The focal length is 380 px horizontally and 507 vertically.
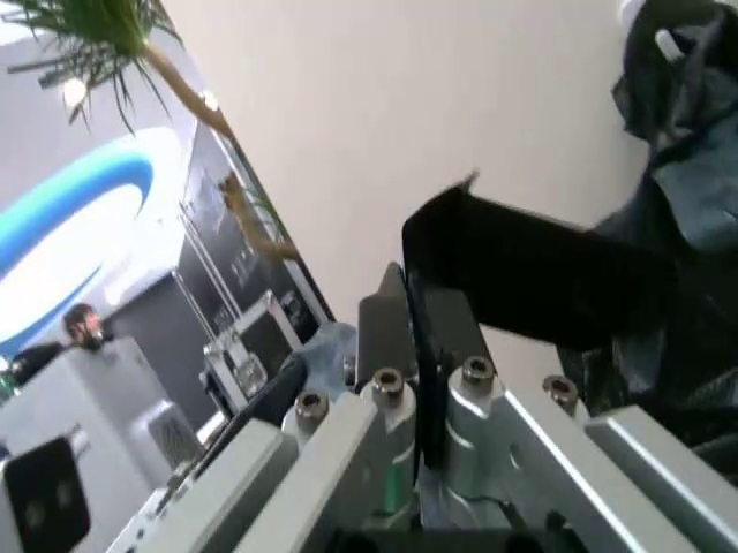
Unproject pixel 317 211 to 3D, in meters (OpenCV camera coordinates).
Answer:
(-0.082, -0.088, 0.658)

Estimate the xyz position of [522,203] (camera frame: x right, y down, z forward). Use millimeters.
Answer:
(170, -60, 397)

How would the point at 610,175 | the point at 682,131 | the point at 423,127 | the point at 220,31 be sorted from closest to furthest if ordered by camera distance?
1. the point at 682,131
2. the point at 610,175
3. the point at 423,127
4. the point at 220,31

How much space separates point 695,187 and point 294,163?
53.7 cm

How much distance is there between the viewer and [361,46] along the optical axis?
0.461 metres

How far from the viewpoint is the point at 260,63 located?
0.603 m

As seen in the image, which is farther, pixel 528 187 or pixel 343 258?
pixel 343 258

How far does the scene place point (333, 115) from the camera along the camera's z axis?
1.770 ft

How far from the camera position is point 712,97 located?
0.764 ft

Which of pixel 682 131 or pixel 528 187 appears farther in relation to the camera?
pixel 528 187

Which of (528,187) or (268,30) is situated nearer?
(528,187)

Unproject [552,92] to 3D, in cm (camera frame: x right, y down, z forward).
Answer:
(17.2, -12.7, 33.7)

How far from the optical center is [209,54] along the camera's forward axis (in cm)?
68.6

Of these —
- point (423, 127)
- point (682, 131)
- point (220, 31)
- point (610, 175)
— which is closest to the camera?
point (682, 131)

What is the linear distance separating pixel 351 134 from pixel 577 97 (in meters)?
0.293

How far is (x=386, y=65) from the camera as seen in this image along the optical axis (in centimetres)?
44.8

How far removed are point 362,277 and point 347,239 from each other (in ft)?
0.184

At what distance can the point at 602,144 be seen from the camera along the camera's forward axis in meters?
0.326

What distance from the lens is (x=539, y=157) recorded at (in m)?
0.367

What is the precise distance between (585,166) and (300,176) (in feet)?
1.465

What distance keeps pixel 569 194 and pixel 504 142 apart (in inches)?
2.92

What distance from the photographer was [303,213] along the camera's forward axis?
2.271 ft

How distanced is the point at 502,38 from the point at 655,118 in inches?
5.70
